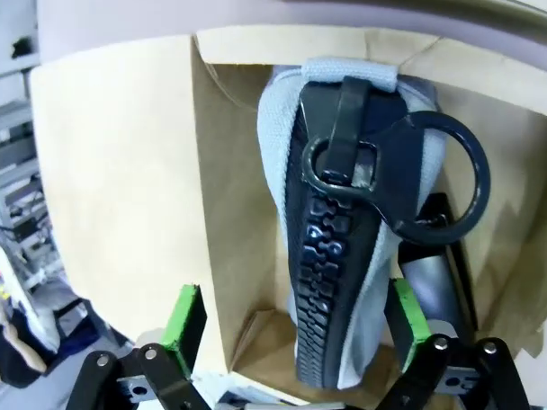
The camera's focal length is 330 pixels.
Between the box @ column 228, row 219 and the grey pouch @ column 335, row 246, the lens is nearest to the grey pouch.
Between the spot at column 523, row 33 and the spot at column 385, row 203, the lens is nearest to the spot at column 385, row 203.
Between the spot at column 390, row 343 and the spot at column 7, row 322, the lens is nearest to the spot at column 390, row 343.
Between the spot at column 512, row 163 and the spot at column 17, row 91, the lens is nearest to the spot at column 512, row 163.
